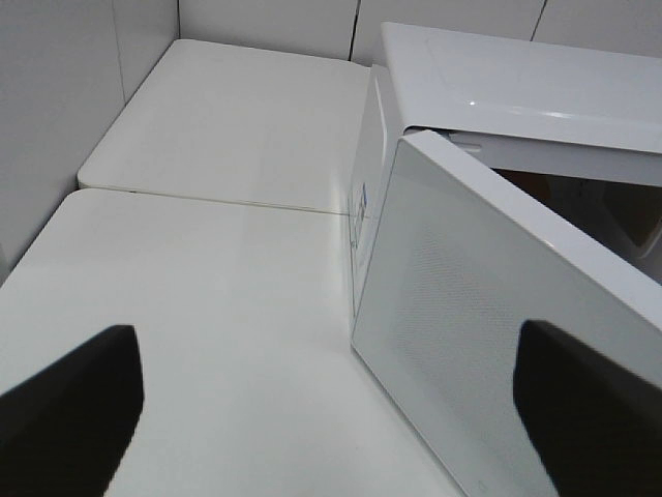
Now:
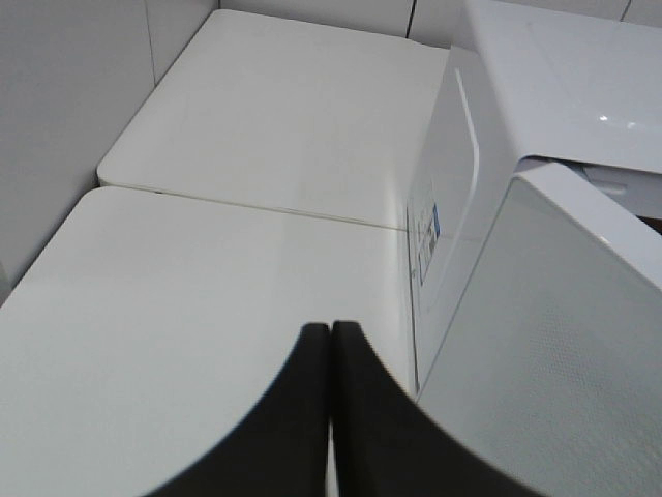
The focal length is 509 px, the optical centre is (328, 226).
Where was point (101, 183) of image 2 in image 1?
[81, 186]
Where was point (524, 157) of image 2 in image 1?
[408, 127]
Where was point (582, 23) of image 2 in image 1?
[469, 39]
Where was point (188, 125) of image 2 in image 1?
[157, 137]
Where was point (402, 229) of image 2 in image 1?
[345, 213]
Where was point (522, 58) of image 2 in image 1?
[417, 64]
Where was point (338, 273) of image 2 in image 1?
[291, 250]
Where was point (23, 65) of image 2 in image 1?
[19, 82]
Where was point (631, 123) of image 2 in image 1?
[488, 105]
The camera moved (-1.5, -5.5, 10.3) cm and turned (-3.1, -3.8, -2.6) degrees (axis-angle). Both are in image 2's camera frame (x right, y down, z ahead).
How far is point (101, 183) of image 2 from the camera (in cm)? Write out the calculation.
Same point in image 1: (81, 186)
Lens distortion: small
Corrected for the turn = (81, 186) rotated by (3.1, 3.8, 2.6) degrees = (123, 150)
Disparity in y = 150 − 183 = -33 px
Pixels from centre = 150 − 226 = -76 px
Depth = (focal length × move down − pixels from centre × move ahead) ÷ disparity = (509 × (-5.5) − (-76) × 10.3) ÷ (-33) = (-2799.5 − (-782.8)) ÷ (-33) = -2016.7 ÷ (-33) = 61.1 cm
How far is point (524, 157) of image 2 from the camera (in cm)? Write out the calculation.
Same point in image 1: (408, 127)
Lens distortion: small
Corrected for the turn = (408, 127) rotated by (3.1, 3.8, 2.6) degrees = (449, 101)
Disparity in x = 449 − 524 = -75 px
Pixels from centre = 449 − 328 = 121 px
Depth = (focal length × move right − pixels from centre × move ahead) ÷ disparity = (509 × (-1.5) − 121 × 10.3) ÷ (-75) = (-763.5 − 1246.3) ÷ (-75) = -2009.8 ÷ (-75) = 26.8 cm
